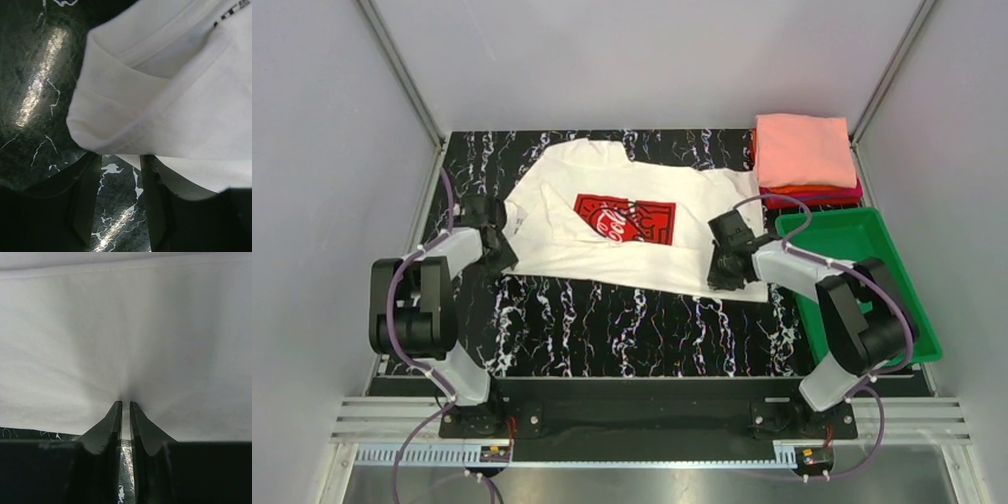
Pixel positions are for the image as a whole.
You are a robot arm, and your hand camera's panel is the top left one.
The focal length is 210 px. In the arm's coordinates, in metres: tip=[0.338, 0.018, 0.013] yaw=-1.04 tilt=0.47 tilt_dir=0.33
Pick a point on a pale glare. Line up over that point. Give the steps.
Pale glare: pixel (39, 84)
Where the gripper would land: (119, 154)
Gap right in the image ≈ -0.050 m
Gap up in the image ≈ 0.050 m
Image right, in the arm's axes = (cos(yaw), sin(yaw)) = (cos(-1.04), sin(-1.04)) = (0.506, -0.862)
Image up, in the arm's axes = (-sin(yaw), cos(yaw)) = (0.862, 0.506)
Move = gap right × image right + gap up × image up = -0.050 × (0.506, -0.862) + 0.050 × (0.862, 0.506) = (0.018, 0.068) m
Target = tip + move = (0.338, 0.018) + (0.018, 0.068) = (0.356, 0.086) m
Distance to move = √(0.018² + 0.068²) = 0.070 m
Lined up to begin with (within 0.02 m)? 0.070 ≥ 0.02, so no
